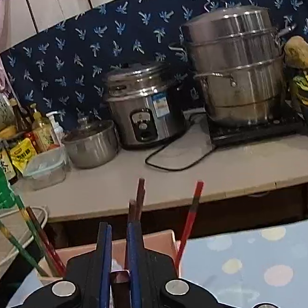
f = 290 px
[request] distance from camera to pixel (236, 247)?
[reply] 0.495 m
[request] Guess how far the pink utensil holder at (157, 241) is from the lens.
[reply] 0.371 m
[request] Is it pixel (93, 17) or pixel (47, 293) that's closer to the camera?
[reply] Pixel (47, 293)
